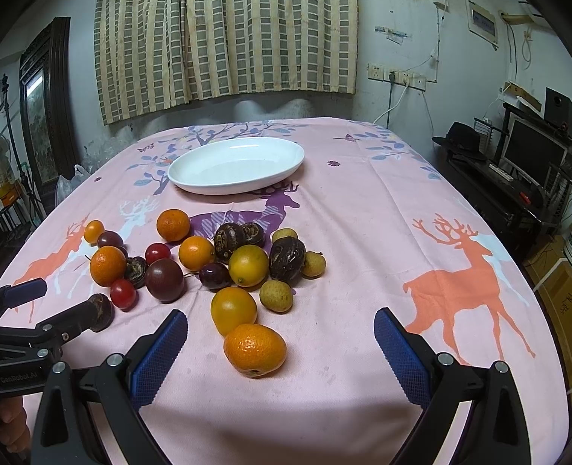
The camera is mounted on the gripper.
Q1. Tell me how far into the scene the spot at (236,226) sits, measured from the camera. (Unit: centimetres)
A1. 23.6 centimetres

Q2. Point to a small orange.
A2. (255,351)

Q3. From the spot at (333,416), how far is the spot at (305,101)? (Unit: centimetres)
A3. 122.3 centimetres

